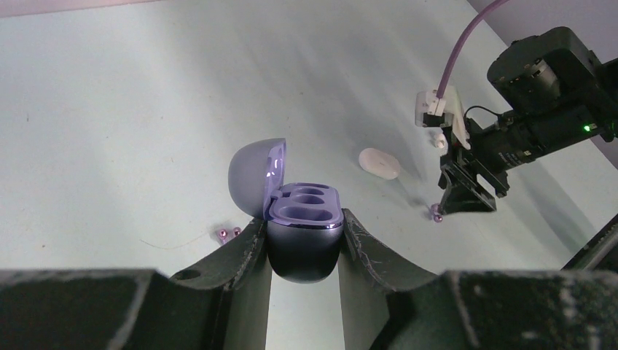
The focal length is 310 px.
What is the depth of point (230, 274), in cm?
7.5
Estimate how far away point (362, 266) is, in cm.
8.2
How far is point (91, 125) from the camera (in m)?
0.40
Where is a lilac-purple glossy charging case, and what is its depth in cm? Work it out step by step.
Position in the image: (296, 207)
Edge pixels: (254, 142), (330, 273)
Size in pixels = √((330 − 254)² + (273 − 142)²) = 151 px
True size ≈ 5.6 cm
Distance = focal length × true size / size in pixels = 310 × 5.6 / 151 = 11.5 cm
